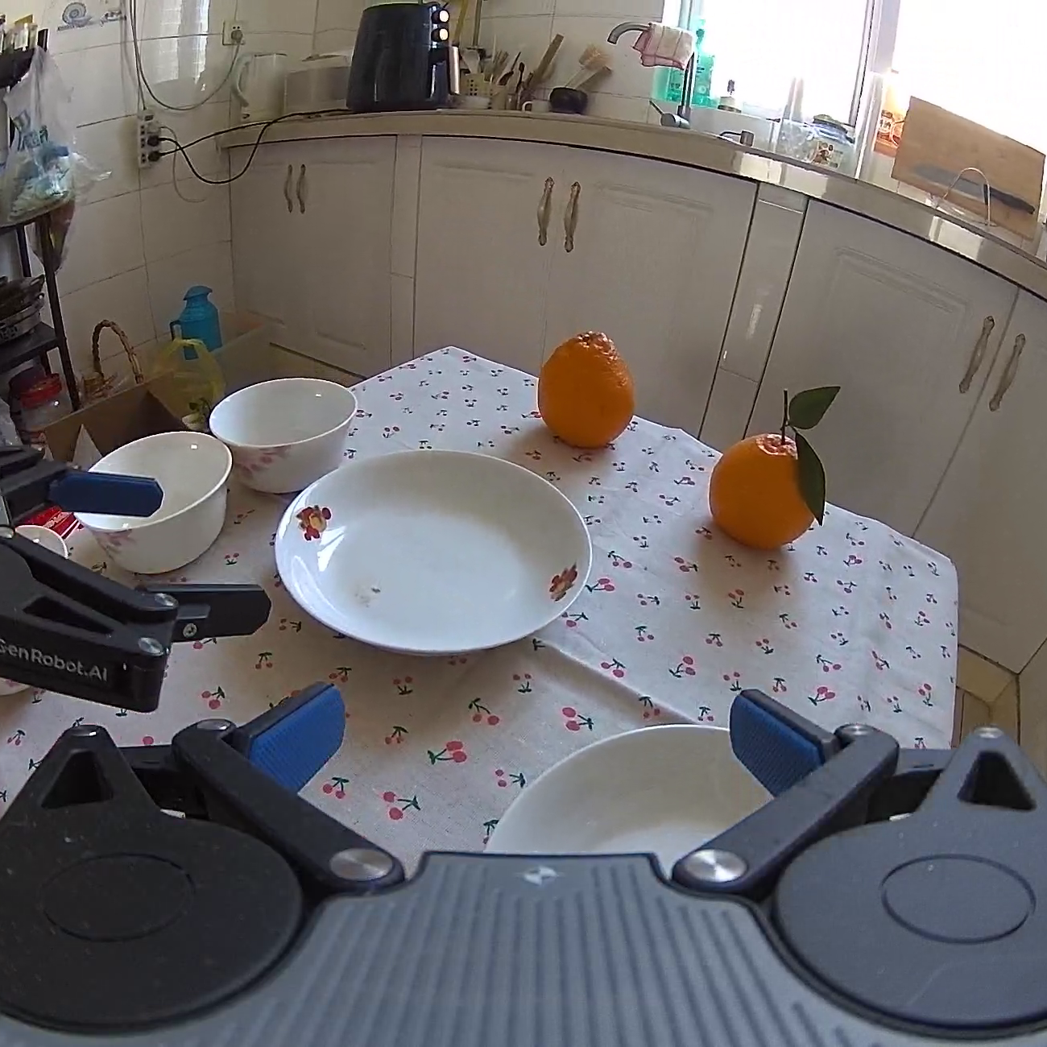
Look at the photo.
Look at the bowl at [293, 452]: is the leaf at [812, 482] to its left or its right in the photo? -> right
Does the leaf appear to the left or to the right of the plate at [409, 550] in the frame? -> right
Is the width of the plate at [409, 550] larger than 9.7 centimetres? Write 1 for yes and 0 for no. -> 1
